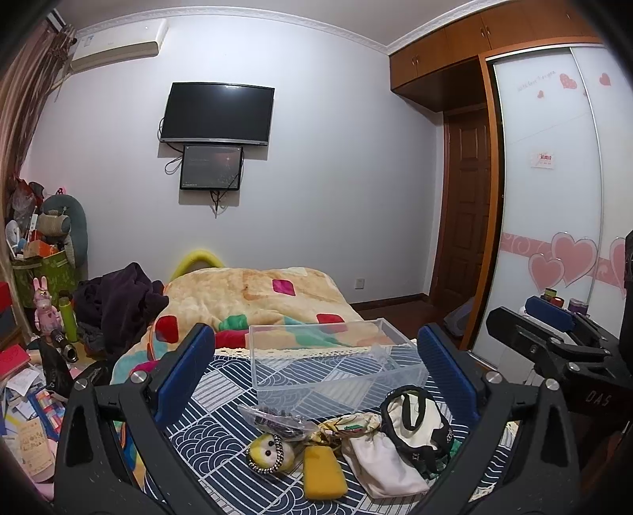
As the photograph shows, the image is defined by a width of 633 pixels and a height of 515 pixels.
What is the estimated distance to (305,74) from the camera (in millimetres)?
1478

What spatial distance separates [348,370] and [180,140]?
153.8cm

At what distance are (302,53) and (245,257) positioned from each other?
5.427 feet

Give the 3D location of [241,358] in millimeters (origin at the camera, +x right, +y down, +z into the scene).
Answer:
(-139, 189, 407)

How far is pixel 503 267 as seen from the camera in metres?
1.076

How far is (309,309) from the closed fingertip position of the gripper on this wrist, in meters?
0.672

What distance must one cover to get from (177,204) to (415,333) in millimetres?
1976

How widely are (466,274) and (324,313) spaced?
173.2 cm

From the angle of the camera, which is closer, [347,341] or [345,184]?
[347,341]

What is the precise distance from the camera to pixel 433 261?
229.6 cm

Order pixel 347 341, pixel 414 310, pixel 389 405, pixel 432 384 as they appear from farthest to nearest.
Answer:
1. pixel 414 310
2. pixel 347 341
3. pixel 432 384
4. pixel 389 405

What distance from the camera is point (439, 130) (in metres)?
2.065

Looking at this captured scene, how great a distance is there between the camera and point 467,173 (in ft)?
6.010

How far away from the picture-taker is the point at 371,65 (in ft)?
5.438

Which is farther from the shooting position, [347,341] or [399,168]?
[399,168]

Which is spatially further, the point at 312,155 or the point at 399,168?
the point at 399,168

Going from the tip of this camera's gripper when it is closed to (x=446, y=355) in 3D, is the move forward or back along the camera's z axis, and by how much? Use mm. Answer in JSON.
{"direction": "back", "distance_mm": 46}

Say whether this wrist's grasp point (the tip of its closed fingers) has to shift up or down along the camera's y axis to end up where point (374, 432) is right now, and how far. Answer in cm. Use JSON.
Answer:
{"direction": "down", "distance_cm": 16.8}

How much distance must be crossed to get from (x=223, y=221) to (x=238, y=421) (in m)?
1.440

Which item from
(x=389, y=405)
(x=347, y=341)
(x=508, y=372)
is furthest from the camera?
(x=508, y=372)

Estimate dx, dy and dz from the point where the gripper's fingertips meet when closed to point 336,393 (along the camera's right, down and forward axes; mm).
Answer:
(25, 137, 140)

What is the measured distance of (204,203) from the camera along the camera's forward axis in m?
1.443

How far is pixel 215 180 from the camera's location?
1.370 metres

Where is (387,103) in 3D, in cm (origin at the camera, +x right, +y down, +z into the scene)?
(62.4, -136.3, 180.0)

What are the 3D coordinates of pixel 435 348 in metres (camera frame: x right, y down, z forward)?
(0.053, 0.041, 0.094)

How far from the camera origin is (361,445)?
0.633 ft

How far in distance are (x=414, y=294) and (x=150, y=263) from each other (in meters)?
2.415
